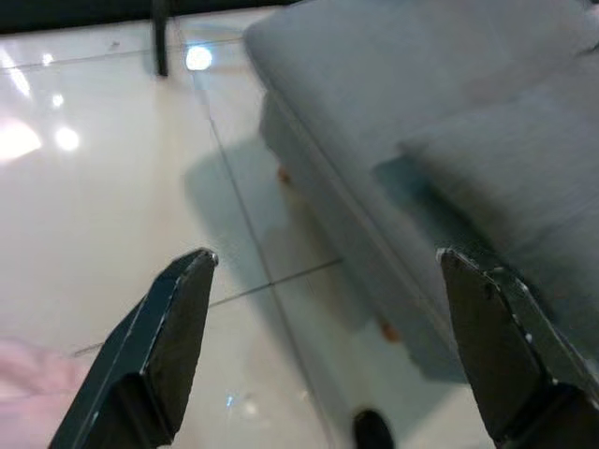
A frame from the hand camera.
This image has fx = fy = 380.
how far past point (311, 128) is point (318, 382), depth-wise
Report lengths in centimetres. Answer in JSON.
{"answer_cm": 22.1}

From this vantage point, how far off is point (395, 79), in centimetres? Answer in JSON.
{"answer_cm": 48.3}

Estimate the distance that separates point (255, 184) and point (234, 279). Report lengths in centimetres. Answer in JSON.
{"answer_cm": 21.1}

